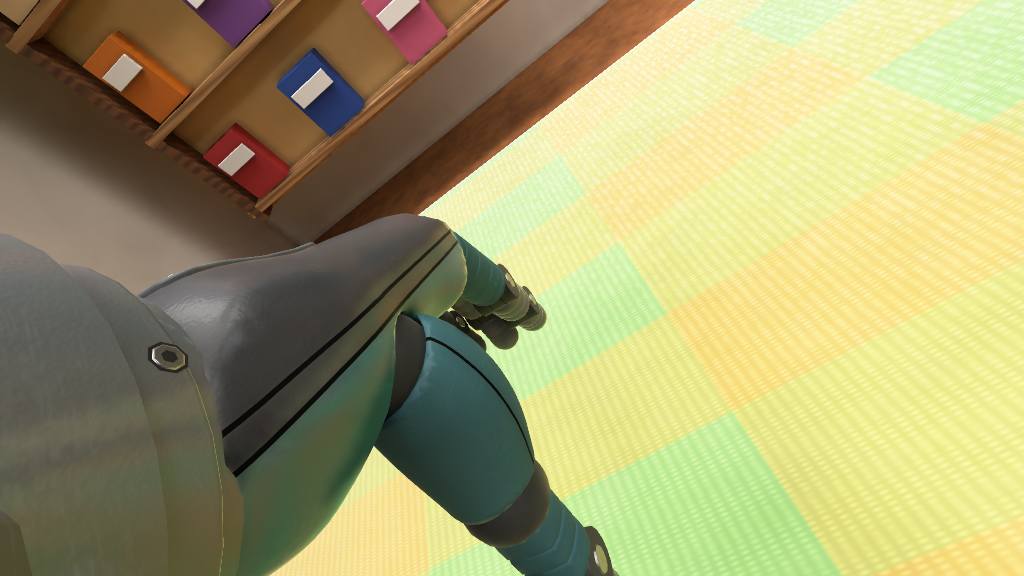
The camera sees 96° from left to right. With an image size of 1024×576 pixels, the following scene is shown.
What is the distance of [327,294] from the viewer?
7.5cm

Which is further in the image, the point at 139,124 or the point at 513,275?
the point at 139,124

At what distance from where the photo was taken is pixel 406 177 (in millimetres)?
3213

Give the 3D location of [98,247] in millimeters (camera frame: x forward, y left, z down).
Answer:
(2196, 1970, -193)

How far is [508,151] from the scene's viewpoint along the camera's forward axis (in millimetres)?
891

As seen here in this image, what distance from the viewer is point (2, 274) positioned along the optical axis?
0.135ft

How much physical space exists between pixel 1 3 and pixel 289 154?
3.658 ft

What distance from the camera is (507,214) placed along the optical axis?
0.773 m

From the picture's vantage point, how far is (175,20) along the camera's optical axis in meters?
2.015

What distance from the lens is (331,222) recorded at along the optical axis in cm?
349.4

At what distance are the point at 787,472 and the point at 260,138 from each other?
2.714 metres

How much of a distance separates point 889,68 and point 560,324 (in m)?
0.457

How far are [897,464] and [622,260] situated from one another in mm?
323

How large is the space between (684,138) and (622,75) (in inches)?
9.80

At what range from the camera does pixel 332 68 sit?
2.244 m

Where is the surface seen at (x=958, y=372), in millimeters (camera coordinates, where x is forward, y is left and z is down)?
(330, -319, 60)

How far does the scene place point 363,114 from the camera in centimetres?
232.1

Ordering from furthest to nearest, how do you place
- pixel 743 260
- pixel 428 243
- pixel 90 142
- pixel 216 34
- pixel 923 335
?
pixel 90 142, pixel 216 34, pixel 743 260, pixel 923 335, pixel 428 243

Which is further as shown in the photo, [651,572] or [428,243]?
[651,572]

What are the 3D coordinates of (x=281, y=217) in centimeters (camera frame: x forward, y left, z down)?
(338.2, 169.1, -51.7)

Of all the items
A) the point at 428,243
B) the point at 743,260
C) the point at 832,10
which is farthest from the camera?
the point at 832,10

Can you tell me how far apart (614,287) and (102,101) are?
8.488ft

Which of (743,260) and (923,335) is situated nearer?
(923,335)
